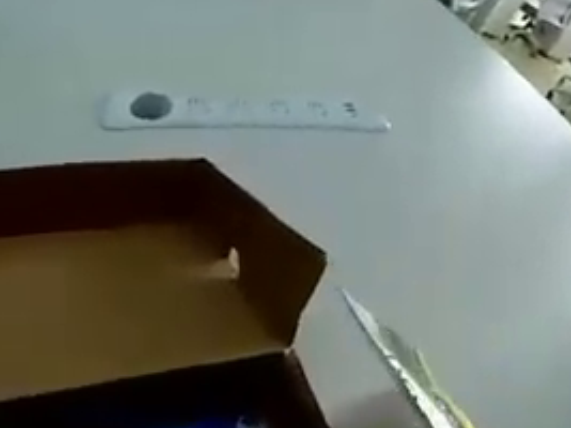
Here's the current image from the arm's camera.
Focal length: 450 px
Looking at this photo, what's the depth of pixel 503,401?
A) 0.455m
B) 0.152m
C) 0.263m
C) 0.263m
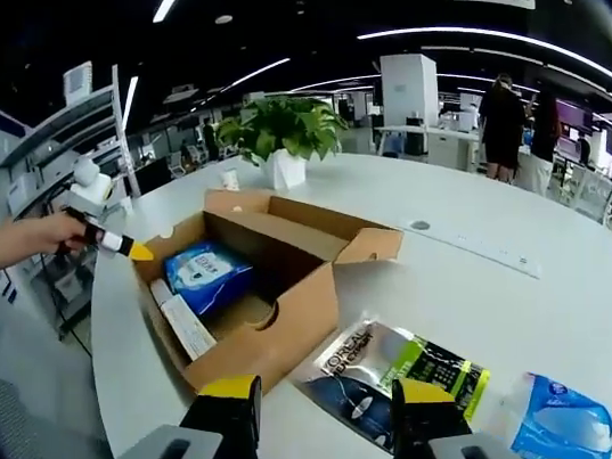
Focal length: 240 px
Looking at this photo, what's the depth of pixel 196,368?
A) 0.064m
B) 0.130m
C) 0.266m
B) 0.130m
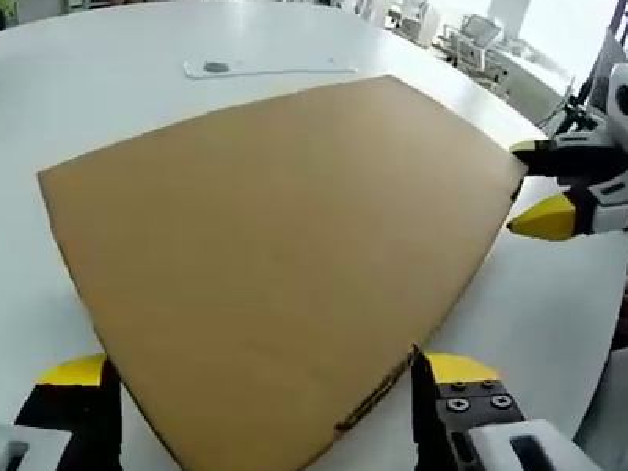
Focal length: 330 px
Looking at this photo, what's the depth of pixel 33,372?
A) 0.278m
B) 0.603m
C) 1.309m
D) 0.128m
D) 0.128m
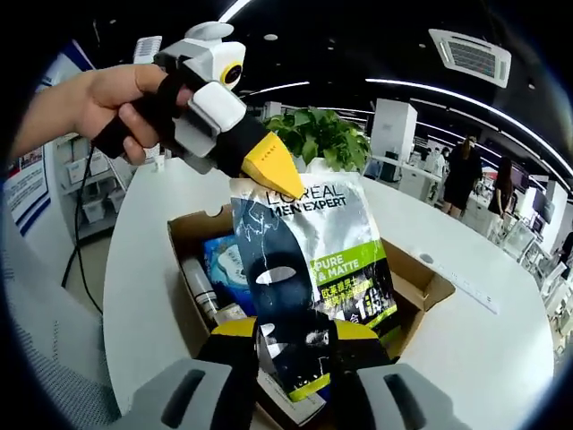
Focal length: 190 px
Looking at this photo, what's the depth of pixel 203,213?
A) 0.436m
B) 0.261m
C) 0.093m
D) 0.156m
B) 0.261m
